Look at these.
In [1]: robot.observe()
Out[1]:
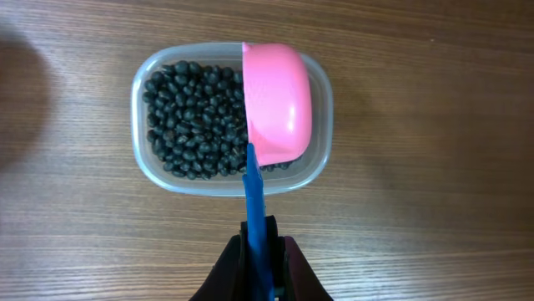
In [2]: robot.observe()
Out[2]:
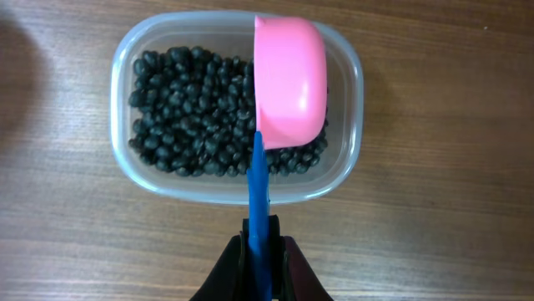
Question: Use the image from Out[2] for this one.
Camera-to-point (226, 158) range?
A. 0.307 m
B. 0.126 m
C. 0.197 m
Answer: C. 0.197 m

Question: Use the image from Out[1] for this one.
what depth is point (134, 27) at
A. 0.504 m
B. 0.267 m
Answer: B. 0.267 m

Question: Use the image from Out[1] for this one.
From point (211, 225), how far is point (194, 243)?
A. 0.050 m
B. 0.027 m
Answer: B. 0.027 m

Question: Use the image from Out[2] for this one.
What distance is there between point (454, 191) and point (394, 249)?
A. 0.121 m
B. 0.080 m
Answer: B. 0.080 m

